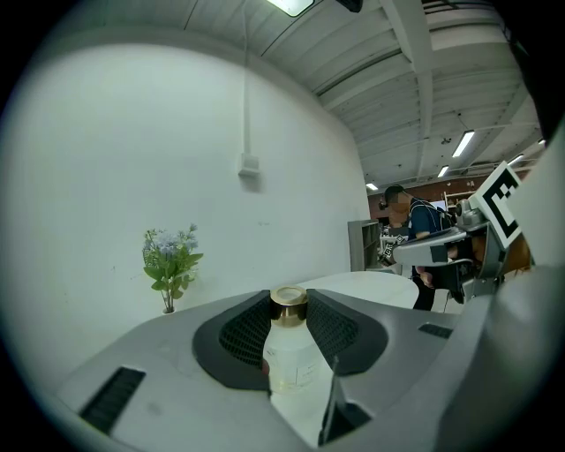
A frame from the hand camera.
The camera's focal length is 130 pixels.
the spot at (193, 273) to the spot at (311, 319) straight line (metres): 0.45
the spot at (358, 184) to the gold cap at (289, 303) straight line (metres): 1.75
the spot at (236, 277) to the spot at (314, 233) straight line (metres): 0.52
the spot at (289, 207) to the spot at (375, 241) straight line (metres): 1.31
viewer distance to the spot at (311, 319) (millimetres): 95
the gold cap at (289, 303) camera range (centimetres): 10
